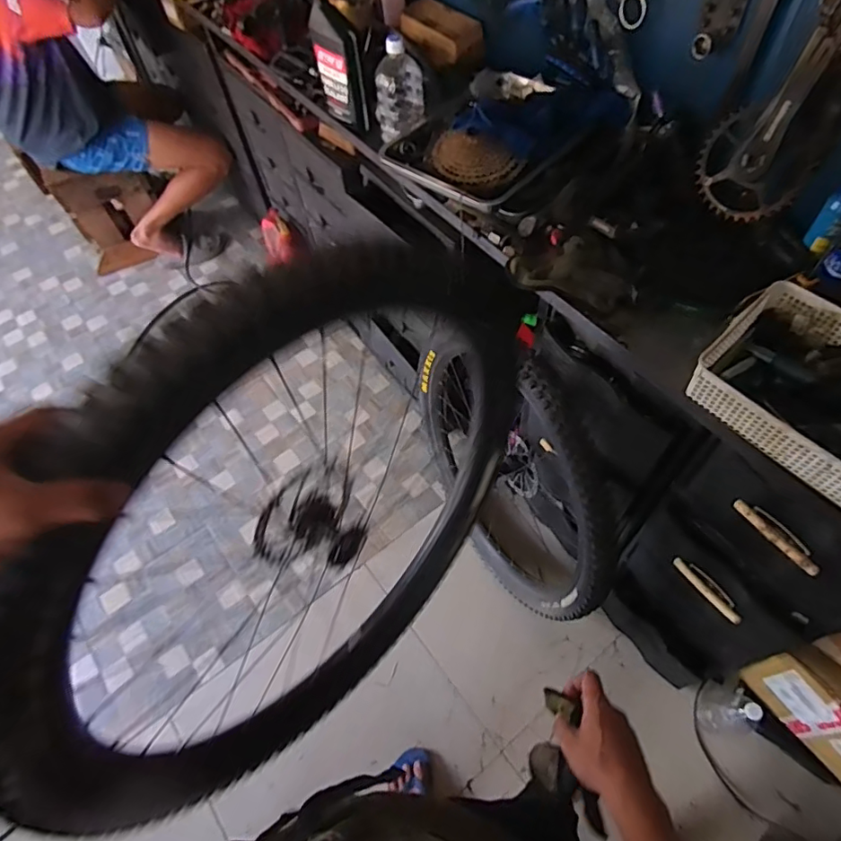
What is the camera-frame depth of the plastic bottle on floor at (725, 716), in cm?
122.0
